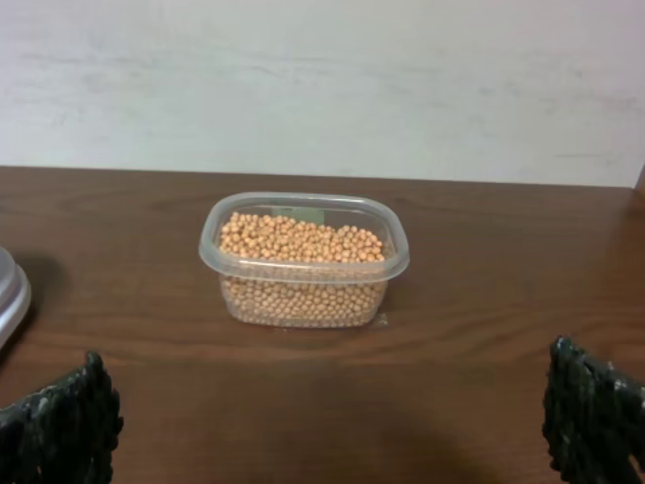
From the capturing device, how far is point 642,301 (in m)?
0.42

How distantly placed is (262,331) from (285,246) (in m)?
0.07

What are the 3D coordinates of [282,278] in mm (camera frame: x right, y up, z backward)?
(-28, -26, -305)

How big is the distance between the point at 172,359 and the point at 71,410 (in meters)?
0.25

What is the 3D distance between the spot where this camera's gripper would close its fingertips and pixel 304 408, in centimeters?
21.0

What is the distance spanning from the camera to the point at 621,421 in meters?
0.07

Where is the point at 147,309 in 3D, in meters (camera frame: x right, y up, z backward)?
(-0.145, -0.056, -0.359)

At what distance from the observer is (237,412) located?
0.28m

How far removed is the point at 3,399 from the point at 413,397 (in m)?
0.27

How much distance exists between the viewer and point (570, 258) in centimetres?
48.0

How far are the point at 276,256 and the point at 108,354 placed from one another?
141mm

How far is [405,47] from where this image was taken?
0.55 metres

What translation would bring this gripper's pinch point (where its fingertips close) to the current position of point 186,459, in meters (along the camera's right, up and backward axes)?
(-0.079, -0.092, -0.158)

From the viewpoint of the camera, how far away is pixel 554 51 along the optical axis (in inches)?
22.18

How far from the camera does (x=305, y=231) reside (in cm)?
37.4

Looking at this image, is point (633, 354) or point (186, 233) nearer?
point (633, 354)

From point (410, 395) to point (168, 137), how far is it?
1.485 feet

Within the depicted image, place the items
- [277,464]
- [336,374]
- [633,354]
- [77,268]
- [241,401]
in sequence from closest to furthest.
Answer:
[277,464], [241,401], [336,374], [633,354], [77,268]

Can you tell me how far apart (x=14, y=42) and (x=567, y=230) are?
70.4 cm

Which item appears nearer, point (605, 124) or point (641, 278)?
point (641, 278)

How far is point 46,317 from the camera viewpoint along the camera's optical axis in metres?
0.34

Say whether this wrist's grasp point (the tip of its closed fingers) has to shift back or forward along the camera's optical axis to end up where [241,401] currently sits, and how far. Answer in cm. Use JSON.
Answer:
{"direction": "forward", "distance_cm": 19.5}

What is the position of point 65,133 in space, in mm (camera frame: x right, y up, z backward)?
(-336, 141, -562)

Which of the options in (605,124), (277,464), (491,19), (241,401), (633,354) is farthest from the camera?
(605,124)

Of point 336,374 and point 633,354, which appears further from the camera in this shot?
point 633,354

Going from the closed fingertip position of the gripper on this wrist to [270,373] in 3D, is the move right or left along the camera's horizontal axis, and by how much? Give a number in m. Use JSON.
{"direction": "left", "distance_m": 0.036}

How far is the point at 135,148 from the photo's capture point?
22.82 inches
